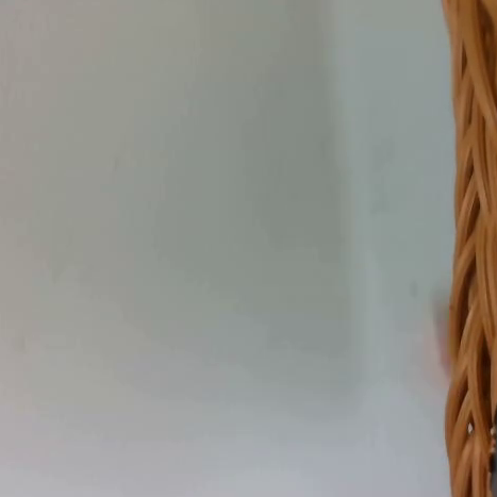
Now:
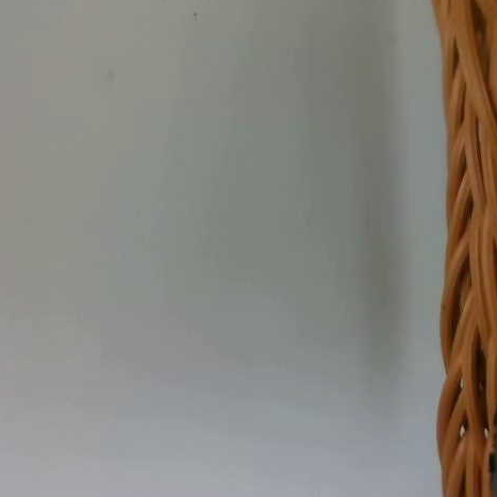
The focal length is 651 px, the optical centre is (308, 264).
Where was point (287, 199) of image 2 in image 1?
[203, 399]
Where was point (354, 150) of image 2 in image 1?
[261, 337]
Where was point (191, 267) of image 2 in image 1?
[121, 484]
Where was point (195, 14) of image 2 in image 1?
[90, 265]
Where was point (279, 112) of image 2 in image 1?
[183, 325]
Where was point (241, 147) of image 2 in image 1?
[151, 366]
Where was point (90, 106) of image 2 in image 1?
[8, 372]
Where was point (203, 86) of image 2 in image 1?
[108, 324]
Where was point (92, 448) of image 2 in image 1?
out of view
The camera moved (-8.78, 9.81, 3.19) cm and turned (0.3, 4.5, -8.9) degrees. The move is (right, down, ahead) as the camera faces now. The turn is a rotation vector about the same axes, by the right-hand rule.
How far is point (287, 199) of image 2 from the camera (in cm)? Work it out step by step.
In image 1: (203, 399)
Lens distortion: small
Without the rotation = (203, 399) rotated by (-0.3, -4.5, 8.9) degrees = (129, 383)
Parallax in y = 383 - 199 = 184 px
Pixels from centre = 383 - 264 = 119 px
Depth = (focal length × move down - pixels from centre × move ahead) / parallax = (651 × 9.81 - 119 × 3.19) / 184 = (6386.31 - 379.61) / 184 = 6006.7 / 184 = 32.6 cm
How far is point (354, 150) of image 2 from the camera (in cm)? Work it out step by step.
In image 1: (261, 337)
Lens distortion: small
Without the rotation = (261, 337) rotated by (-0.3, -4.5, 8.9) degrees = (198, 329)
Parallax in y = 329 - 150 = 179 px
Pixels from centre = 329 - 264 = 65 px
Depth = (focal length × move down - pixels from centre × move ahead) / parallax = (651 × 9.81 - 65 × 3.19) / 179 = (6386.31 - 207.35) / 179 = 6178.96 / 179 = 34.5 cm
